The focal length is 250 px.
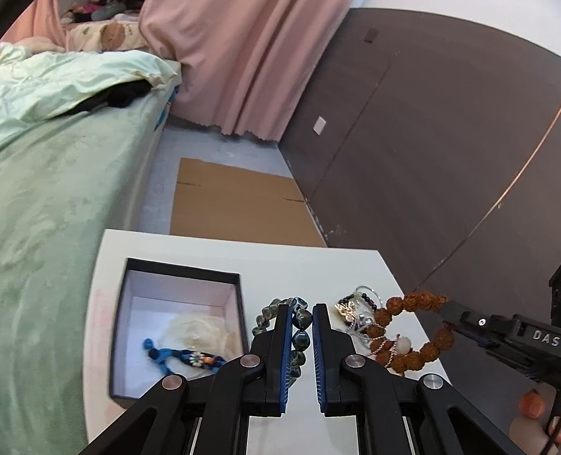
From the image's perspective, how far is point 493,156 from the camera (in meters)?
0.502

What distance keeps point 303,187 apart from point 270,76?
729mm

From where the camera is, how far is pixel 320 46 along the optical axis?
1.290 meters

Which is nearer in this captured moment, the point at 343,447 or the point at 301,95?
the point at 343,447

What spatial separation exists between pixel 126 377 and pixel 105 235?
17.0cm

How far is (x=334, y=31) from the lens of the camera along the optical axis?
1.247 m

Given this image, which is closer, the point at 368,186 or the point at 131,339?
the point at 131,339

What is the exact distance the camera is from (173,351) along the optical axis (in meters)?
0.190

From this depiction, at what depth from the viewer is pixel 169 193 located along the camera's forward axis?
1.017 m

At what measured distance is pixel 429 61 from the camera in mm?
693

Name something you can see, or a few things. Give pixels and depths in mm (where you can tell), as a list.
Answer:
- grey-green stone bead bracelet (301,324)
- white table (311,264): 356 mm
- dark wall (443,145): 664 mm
- green cover (42,174)
- black jewelry box (183,273): 207 mm
- blue bead bracelet (183,357)

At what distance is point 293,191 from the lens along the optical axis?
1416 mm

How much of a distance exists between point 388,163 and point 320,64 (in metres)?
1.012

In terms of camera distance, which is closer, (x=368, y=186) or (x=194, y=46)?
(x=368, y=186)

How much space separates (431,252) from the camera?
2.212 feet

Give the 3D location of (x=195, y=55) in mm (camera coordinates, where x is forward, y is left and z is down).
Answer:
(1175, 509, -1009)

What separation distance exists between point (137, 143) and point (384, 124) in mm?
876

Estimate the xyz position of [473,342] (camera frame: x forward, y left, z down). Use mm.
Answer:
(485, -518, 304)
